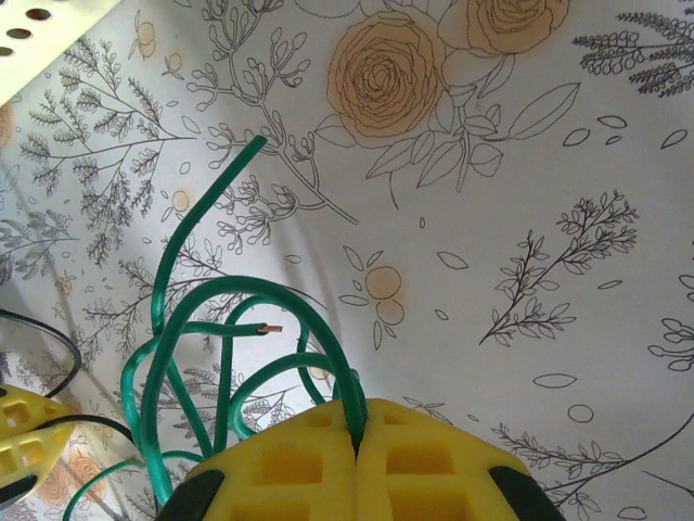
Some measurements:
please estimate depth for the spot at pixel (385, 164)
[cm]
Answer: 13.5 cm
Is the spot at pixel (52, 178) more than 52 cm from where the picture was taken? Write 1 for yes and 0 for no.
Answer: 0
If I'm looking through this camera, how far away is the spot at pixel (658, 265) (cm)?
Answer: 10.7 cm
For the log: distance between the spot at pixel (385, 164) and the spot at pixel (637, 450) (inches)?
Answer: 4.3 in
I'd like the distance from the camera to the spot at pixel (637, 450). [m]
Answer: 0.115 m
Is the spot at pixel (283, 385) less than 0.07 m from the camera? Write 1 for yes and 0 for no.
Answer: 0
